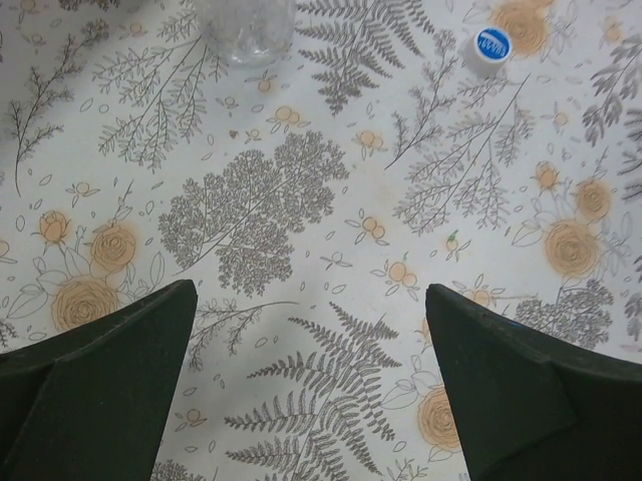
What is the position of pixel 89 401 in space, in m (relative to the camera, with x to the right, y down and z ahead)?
(-0.047, 0.033, 0.081)

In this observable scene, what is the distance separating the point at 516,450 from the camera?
8.8 centimetres

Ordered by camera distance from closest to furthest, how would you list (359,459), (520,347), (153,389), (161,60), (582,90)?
(520,347)
(153,389)
(359,459)
(161,60)
(582,90)

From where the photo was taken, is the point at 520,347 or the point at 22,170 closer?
the point at 520,347

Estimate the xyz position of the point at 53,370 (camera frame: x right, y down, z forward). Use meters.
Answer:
(-0.047, 0.023, 0.070)

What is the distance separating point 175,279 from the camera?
9.72 inches

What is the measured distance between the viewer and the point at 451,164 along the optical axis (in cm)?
27.7

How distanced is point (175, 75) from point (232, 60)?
40 mm

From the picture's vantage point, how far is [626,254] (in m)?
0.28

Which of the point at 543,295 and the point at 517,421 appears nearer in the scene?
the point at 517,421

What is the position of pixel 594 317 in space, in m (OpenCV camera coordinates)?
(0.196, 0.051, 0.271)

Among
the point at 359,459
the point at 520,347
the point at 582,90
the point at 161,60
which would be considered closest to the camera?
the point at 520,347

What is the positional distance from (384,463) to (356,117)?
0.23 meters

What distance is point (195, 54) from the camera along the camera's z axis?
0.27m

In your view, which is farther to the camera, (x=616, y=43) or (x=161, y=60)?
(x=616, y=43)

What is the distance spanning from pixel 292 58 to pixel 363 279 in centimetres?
16.2

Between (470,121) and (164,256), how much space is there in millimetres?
232

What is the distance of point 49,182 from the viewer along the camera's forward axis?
0.25 m

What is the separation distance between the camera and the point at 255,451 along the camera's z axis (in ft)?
0.78

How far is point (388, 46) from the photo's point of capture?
285 mm

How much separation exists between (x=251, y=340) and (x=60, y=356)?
0.18m

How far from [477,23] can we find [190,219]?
0.26 metres

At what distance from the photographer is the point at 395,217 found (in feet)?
0.88
